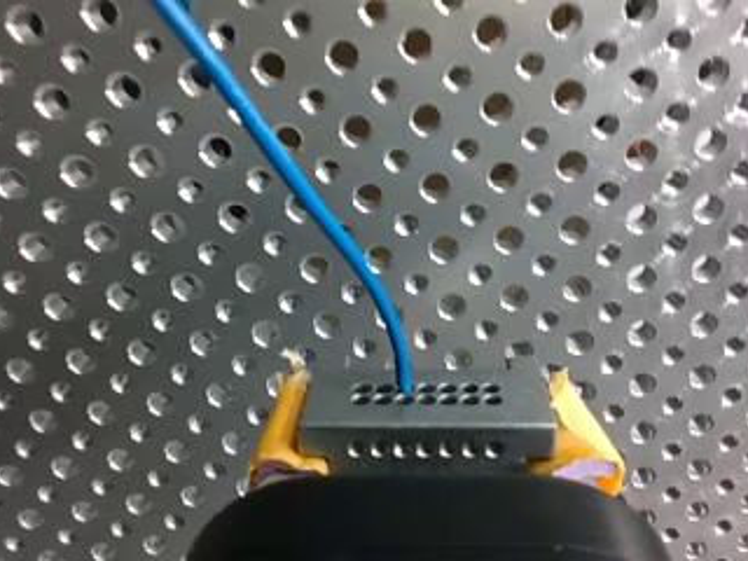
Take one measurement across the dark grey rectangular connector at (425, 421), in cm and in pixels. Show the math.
True size: about 4.0 cm
Edges: (302, 425), (552, 417)
Apparent size = sqrt((552 - 302)^2 + (425 - 417)^2) = 250 px
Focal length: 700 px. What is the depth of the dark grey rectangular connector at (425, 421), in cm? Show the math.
Depth = focal length * true size / apparent size = 700 * 4.0 / 250 = 11.2 cm
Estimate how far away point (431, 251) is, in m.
0.216
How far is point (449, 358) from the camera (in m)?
0.238
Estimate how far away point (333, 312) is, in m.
0.223
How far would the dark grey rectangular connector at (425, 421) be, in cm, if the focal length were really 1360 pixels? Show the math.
Depth = focal length * true size / apparent size = 1360 * 4.0 / 250 = 21.8 cm
